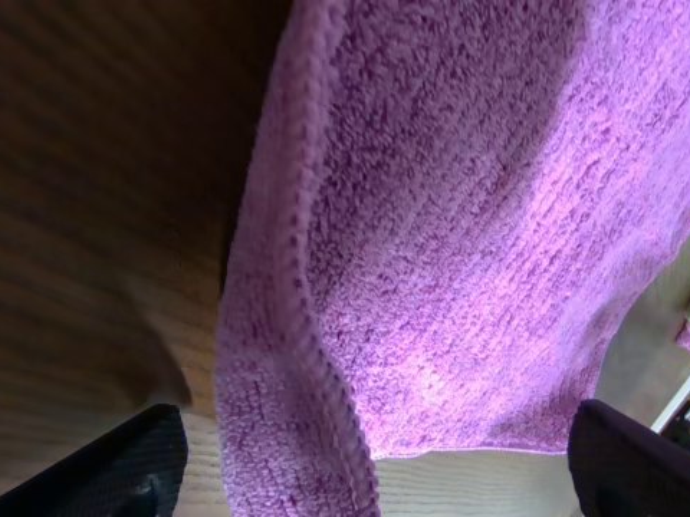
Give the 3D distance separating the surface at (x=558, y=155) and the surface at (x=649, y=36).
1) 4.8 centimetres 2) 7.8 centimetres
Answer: 1
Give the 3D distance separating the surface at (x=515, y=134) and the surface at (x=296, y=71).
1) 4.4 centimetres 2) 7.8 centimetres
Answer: 2
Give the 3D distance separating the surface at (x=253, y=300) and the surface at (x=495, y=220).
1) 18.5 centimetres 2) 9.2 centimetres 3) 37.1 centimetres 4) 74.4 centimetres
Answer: 2
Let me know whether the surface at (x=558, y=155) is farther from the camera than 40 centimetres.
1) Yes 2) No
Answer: 2
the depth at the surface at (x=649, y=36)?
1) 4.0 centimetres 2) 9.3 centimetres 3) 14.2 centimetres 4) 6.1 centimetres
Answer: 3
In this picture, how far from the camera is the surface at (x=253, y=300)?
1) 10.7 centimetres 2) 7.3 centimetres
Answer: 2
